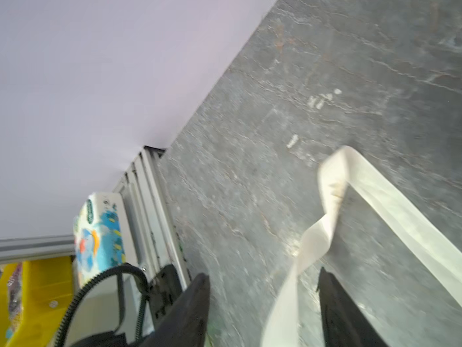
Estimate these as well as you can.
Q1. sideways offset the ribbon at pixel 390,207 vs gripper
(in centimetres) Use signs: + is right.
A1. 11.1

Q2. How far forward until the jaws are level with the ribbon at pixel 390,207 (centimetres)?
A2. 9.2

